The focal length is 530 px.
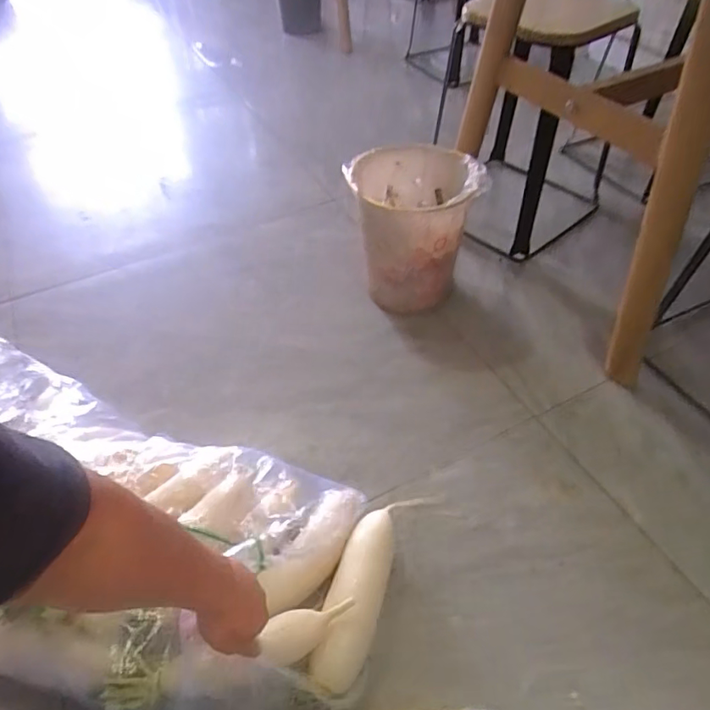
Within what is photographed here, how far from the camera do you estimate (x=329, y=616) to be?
648 millimetres

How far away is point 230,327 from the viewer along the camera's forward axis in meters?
1.11

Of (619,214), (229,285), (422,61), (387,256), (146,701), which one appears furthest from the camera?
(422,61)

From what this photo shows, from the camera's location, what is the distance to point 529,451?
0.88m

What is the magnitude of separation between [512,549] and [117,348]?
2.745 feet

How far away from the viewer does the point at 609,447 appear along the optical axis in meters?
0.87

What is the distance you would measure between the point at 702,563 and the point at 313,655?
1.844 feet

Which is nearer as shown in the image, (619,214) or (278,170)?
(619,214)

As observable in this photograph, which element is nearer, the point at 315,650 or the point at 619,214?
the point at 315,650

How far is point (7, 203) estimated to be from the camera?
166.2 centimetres

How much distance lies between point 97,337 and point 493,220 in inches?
36.26

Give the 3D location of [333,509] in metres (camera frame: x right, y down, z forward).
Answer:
(-0.030, 0.218, 0.744)

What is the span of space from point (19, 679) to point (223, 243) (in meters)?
0.91

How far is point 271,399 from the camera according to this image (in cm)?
97.2

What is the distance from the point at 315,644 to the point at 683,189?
0.80m

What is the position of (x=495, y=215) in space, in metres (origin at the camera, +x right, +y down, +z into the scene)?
(0.333, -0.331, 1.255)

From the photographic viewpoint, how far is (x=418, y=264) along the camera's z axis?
3.289 feet

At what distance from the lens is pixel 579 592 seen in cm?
74.5

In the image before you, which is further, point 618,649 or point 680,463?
point 680,463

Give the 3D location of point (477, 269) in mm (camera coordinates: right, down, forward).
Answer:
(277, -192, 1194)

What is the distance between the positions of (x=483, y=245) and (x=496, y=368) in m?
0.35

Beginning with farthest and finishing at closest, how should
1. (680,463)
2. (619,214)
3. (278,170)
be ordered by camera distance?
(278,170) > (619,214) > (680,463)

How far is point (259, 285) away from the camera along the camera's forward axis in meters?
1.19
